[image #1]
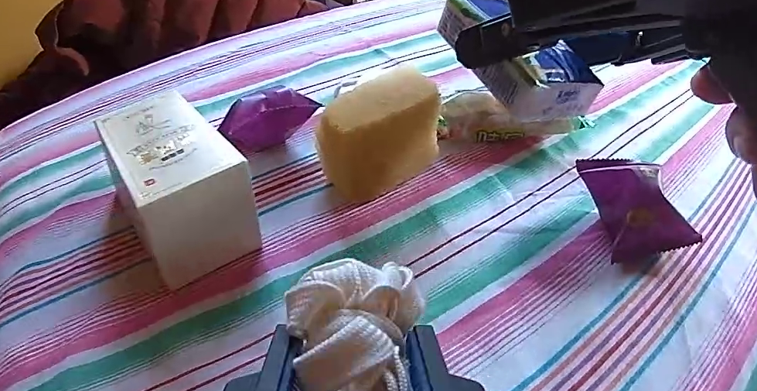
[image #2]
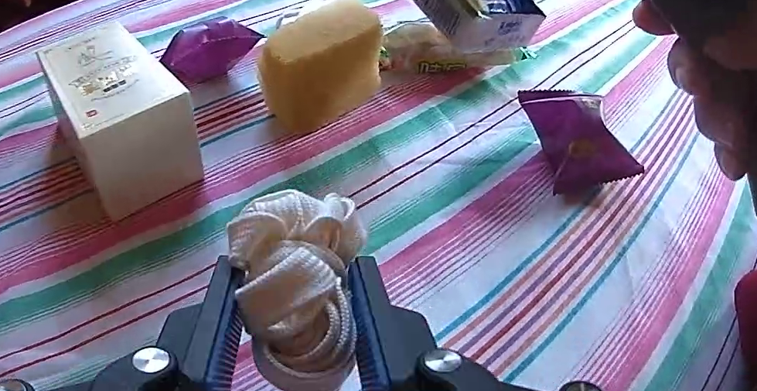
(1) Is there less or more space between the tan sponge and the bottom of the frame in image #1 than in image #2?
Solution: less
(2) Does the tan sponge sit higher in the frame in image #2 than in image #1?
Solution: yes
